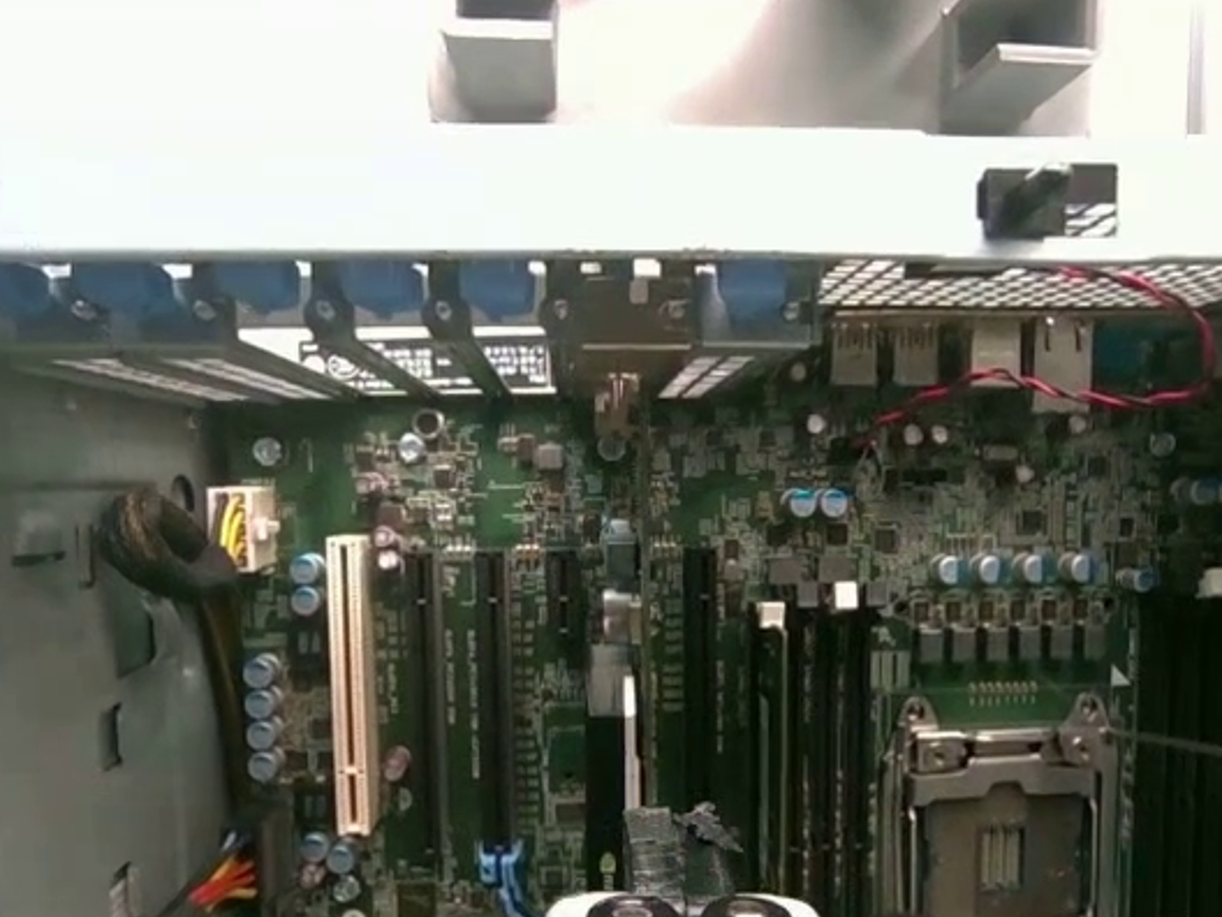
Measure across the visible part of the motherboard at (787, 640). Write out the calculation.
Real size ~ 27.4 cm
Endpoints: (245, 627), (1136, 649)
Size in the image = sqrt((1136 - 245)**2 + (649 - 627)**2) = 891 px
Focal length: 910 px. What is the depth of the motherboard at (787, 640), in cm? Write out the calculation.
Distance = focal length * real size / size in the image = 910 * 27.4 / 891 = 28.0 cm
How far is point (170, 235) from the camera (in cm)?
11.5
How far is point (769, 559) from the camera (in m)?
0.275
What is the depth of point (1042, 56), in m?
0.249
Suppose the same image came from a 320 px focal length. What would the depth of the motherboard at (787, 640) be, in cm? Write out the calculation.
Distance = focal length * real size / size in the image = 320 * 27.4 / 891 = 9.8 cm
